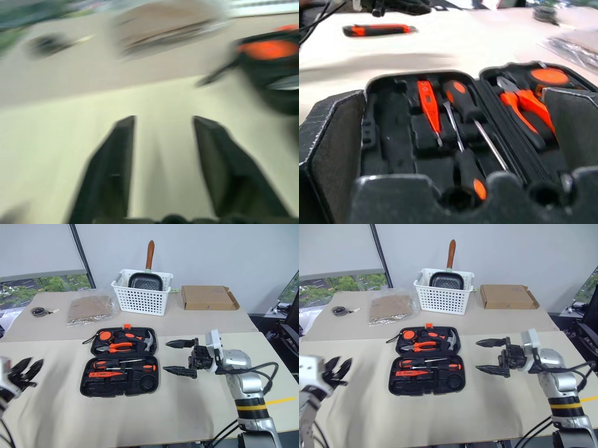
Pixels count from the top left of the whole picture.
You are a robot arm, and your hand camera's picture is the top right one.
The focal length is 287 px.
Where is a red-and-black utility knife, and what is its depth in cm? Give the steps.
Position in the image: (377, 29)
Opposite edges: (343, 31), (416, 29)
Apparent span = sqrt((416 - 343)**2 + (31 - 29)**2) = 73 px
Real span ~ 15.7 cm
Depth = focal length * real span / apparent span = 287 * 15.7 / 73 = 61.7 cm
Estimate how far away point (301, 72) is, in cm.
43.9
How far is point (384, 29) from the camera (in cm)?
60.8
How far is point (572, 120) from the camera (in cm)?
8.4
